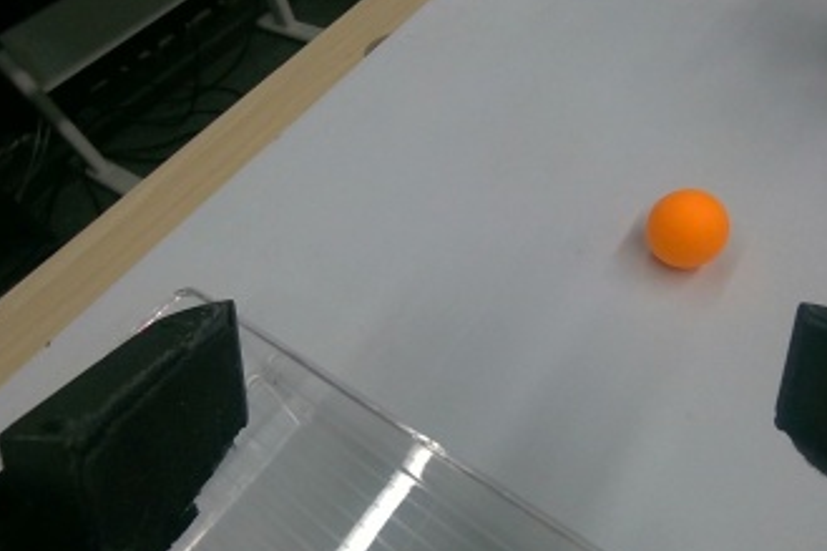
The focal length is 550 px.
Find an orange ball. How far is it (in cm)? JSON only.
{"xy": [690, 215], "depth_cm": 26.7}
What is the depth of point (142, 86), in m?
1.749
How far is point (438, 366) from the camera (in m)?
0.284
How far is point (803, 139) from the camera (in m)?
0.334
